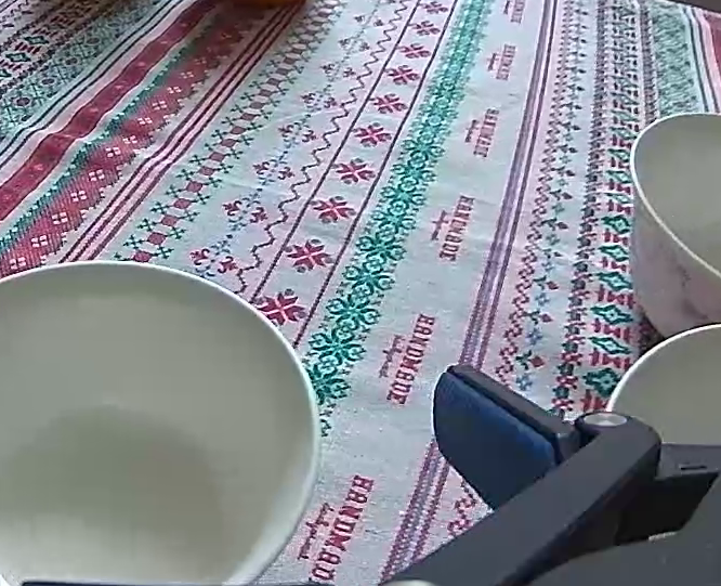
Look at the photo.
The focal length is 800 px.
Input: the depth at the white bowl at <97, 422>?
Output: 21.3 cm
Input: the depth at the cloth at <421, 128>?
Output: 36.5 cm
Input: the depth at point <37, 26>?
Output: 40.7 cm
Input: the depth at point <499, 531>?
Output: 7.6 cm
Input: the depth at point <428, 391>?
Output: 26.4 cm
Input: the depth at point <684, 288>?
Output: 24.6 cm
